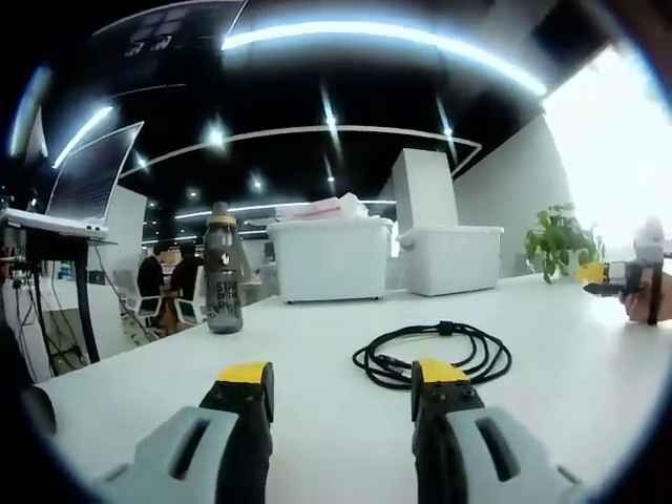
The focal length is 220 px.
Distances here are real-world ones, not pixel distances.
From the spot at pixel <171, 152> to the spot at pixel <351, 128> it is 2.99 metres.
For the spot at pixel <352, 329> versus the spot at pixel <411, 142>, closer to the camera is the spot at pixel <352, 329>.
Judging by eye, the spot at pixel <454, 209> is 2.90 metres from the camera.
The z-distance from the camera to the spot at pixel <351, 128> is 2.63 metres.
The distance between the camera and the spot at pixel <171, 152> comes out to 2.57 metres.
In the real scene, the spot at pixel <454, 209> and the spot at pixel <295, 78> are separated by 2.75 metres, point to point.
